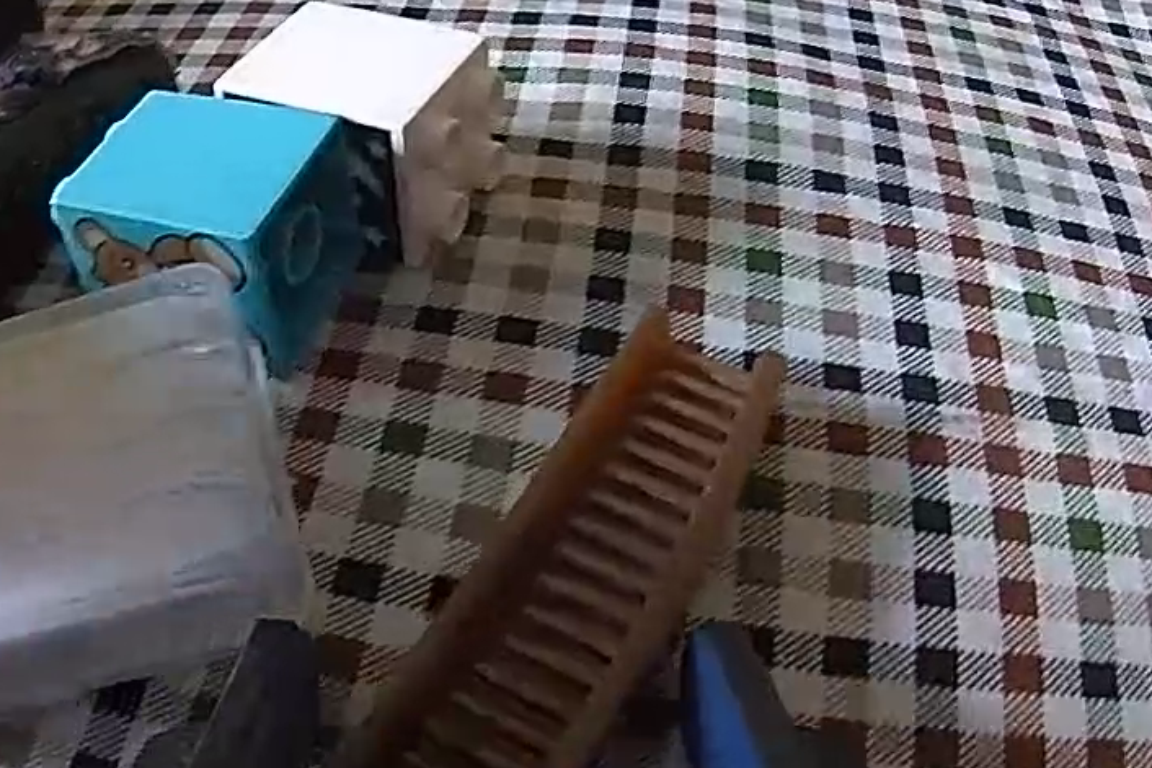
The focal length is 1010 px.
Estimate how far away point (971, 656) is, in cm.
12.5
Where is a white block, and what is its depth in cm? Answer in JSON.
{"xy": [369, 82], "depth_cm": 16.0}
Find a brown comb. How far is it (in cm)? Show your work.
Position in the image: (565, 604)
Edge pixels: (454, 592), (631, 703)
Apparent size = sqrt((631 - 454)^2 + (703 - 592)^2) = 209 px
True size ≈ 2.5 cm
Distance = focal length * true size / apparent size = 1010 * 2.5 / 209 = 12.1 cm
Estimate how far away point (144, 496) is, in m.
0.118
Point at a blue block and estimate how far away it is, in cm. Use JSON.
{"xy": [206, 196], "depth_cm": 14.2}
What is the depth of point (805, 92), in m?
0.204
